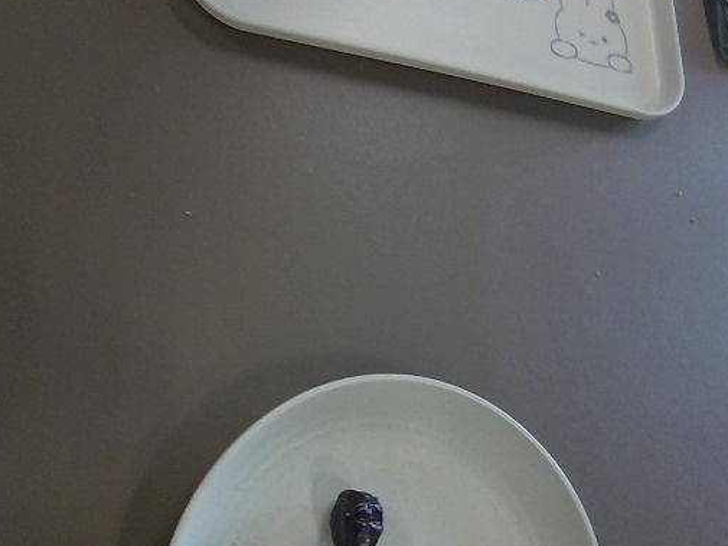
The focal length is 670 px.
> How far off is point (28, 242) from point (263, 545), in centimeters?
16.1
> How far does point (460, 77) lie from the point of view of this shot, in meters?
0.384
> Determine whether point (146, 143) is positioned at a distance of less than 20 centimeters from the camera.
no
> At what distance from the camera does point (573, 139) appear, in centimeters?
39.9
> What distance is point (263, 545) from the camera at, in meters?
0.273
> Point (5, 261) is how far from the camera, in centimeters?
27.7
